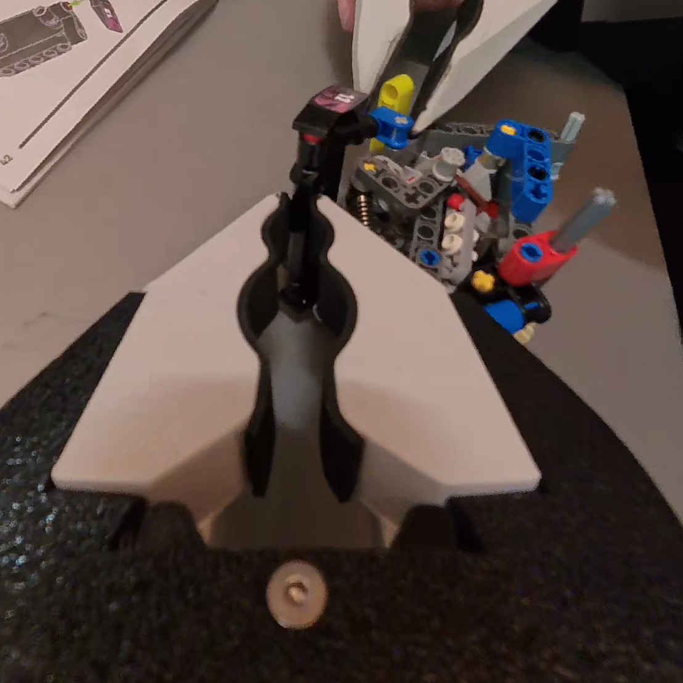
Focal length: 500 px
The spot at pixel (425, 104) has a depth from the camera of 146 millimetres.
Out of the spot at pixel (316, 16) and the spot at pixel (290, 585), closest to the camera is the spot at pixel (290, 585).
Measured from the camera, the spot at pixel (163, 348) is 83 millimetres away.
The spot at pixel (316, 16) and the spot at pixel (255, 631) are 253 millimetres apart.
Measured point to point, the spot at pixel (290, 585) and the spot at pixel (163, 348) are 43 millimetres apart.
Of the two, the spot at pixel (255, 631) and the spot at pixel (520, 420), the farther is the spot at pixel (520, 420).
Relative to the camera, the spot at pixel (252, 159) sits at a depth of 183 millimetres.
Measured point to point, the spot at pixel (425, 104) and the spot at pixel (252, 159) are 72 millimetres apart.
